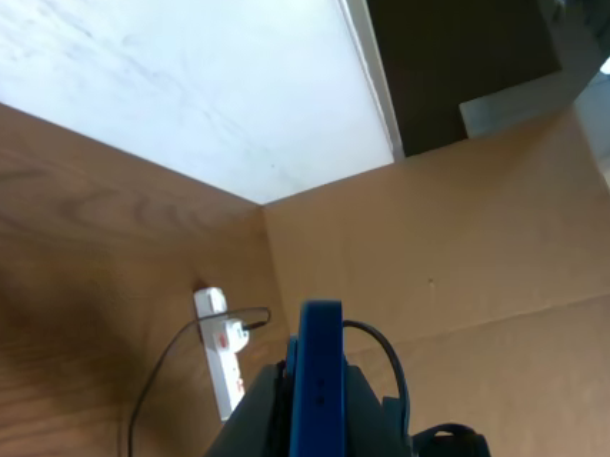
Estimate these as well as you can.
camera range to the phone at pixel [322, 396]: 7.3 cm.
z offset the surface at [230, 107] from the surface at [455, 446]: 26.1 cm.
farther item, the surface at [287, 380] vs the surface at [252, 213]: The surface at [252, 213].
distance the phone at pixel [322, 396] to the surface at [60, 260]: 50.0 cm.
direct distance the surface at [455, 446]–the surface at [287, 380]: 29.4 cm.
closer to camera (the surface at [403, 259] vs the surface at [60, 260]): The surface at [60, 260].
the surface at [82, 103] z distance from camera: 50.4 cm.
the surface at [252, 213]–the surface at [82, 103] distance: 64.2 cm.
